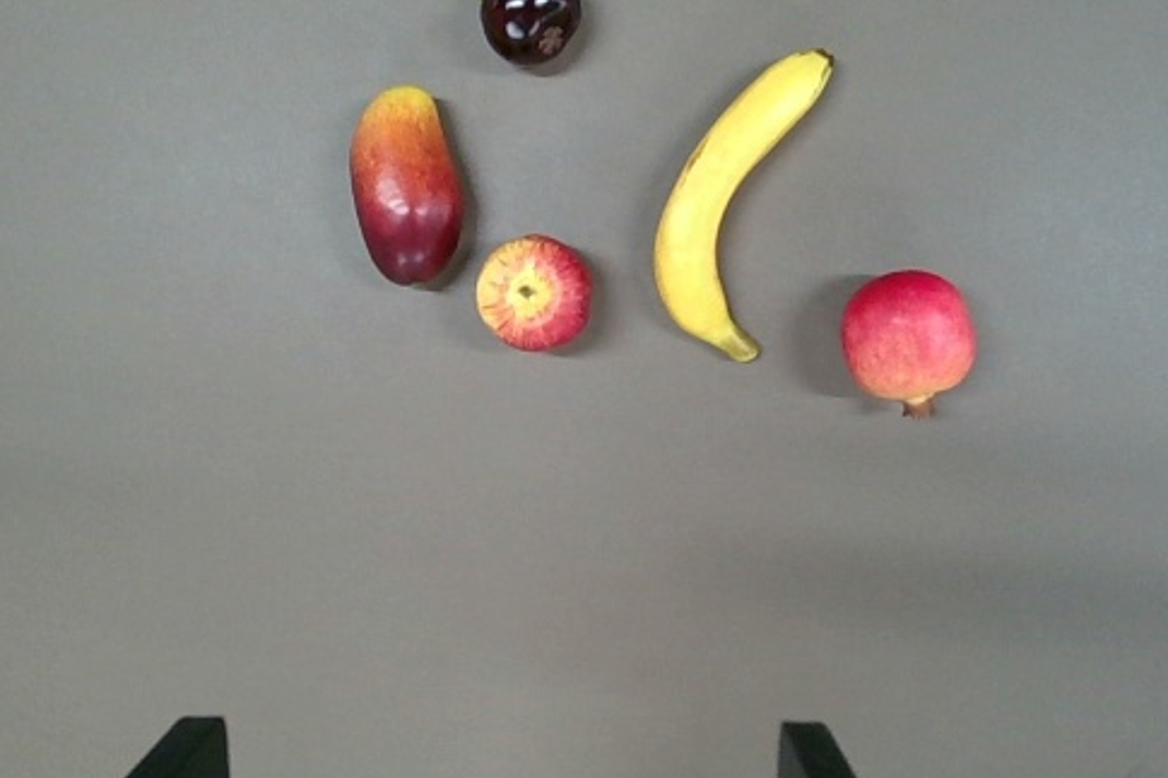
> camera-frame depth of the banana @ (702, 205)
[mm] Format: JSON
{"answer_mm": 559}
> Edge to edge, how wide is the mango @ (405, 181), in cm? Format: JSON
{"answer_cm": 6.7}
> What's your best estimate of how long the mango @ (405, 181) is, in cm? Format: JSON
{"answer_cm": 11.7}
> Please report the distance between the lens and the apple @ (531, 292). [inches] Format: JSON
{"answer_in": 22.0}
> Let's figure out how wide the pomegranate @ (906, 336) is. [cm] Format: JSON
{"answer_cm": 7.8}
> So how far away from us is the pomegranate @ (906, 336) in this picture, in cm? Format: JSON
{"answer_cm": 52.6}
